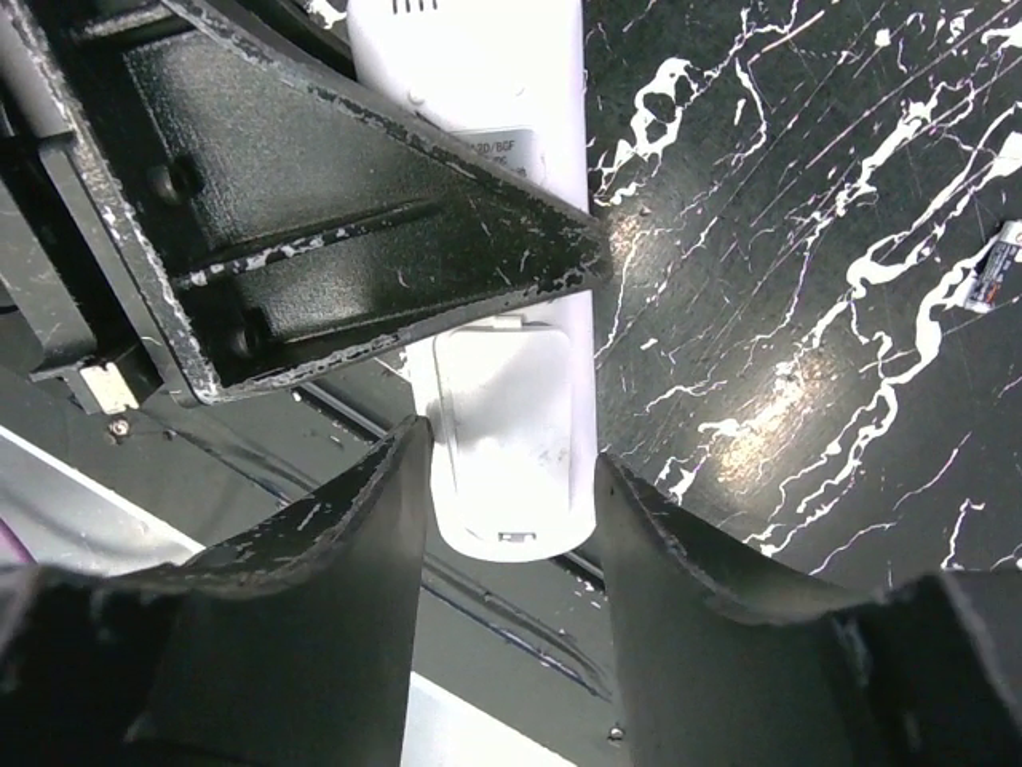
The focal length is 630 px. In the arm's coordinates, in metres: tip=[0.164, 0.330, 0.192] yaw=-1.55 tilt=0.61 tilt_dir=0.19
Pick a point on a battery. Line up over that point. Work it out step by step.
Battery: pixel (984, 283)
Where the gripper would land: (511, 467)
Gap right in the image ≈ 0.203 m
Gap up in the image ≈ 0.028 m
Image right, in the arm's axes = (cos(yaw), sin(yaw)) = (cos(-1.55), sin(-1.55)) = (0.021, -1.000)
Image up, in the arm's axes = (-sin(yaw), cos(yaw)) = (1.000, 0.021)
Move = gap right * image right + gap up * image up = 0.203 * (0.021, -1.000) + 0.028 * (1.000, 0.021) = (0.032, -0.202) m
New position = tip + move = (0.164, 0.330) + (0.032, -0.202) = (0.196, 0.128) m
Length of the move = sqrt(0.032^2 + (-0.202)^2) = 0.205 m
Lined up before moving (within 0.02 m)? 0.205 >= 0.02, so no
